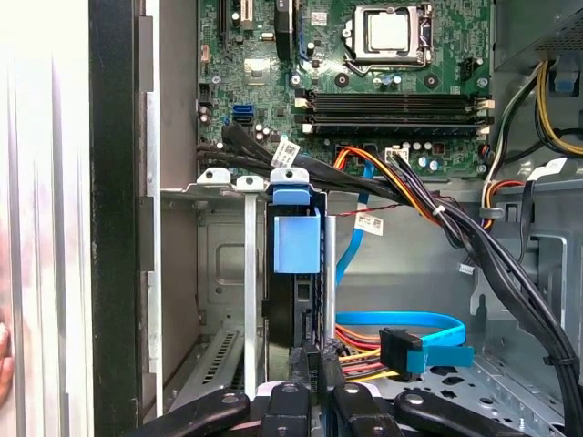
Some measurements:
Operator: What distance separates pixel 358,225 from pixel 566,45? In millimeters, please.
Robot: Roughly 205 mm
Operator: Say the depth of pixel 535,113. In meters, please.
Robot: Roughly 0.285 m
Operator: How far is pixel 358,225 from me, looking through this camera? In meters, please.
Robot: Roughly 0.262 m
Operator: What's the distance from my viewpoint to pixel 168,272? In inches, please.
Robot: Roughly 9.3 in
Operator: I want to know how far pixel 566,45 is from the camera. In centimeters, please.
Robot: Roughly 26.5 cm
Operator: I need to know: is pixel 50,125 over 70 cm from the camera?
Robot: No
